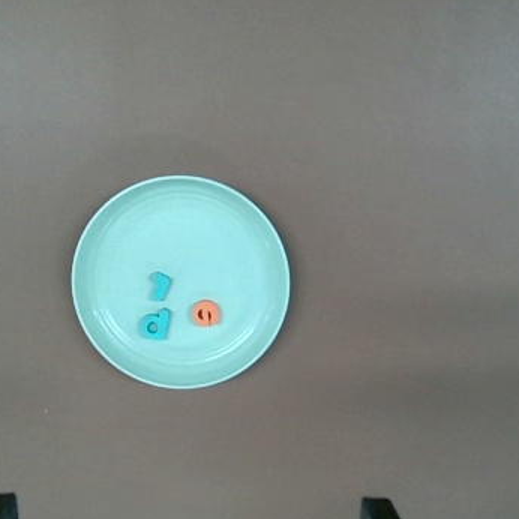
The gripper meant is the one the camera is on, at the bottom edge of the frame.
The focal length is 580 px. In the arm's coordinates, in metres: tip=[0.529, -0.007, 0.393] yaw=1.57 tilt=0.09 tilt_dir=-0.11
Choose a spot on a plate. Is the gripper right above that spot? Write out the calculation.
Plate: at (180, 267)
Going straight down, the gripper lands at: (221, 279)
Gap right in the picture ≈ -0.038 m
Gap up in the picture ≈ 0.012 m
Picture right, in the arm's axes = (cos(yaw), sin(yaw)) = (cos(1.57), sin(1.57)) = (0.001, 1.000)
Picture up, in the arm's axes = (-sin(yaw), cos(yaw)) = (-1.000, 0.001)
Move = gap right * picture right + gap up * picture up = -0.038 * (0.001, 1.000) + 0.012 * (-1.000, 0.001) = (-0.012, -0.038) m
New position = tip + move = (0.529, -0.007) + (-0.012, -0.038) = (0.517, -0.045) m
Length of the move = sqrt((-0.012)^2 + (-0.038)^2) = 0.040 m
Lined up (within 0.02 m)? 0.040 >= 0.02, so no
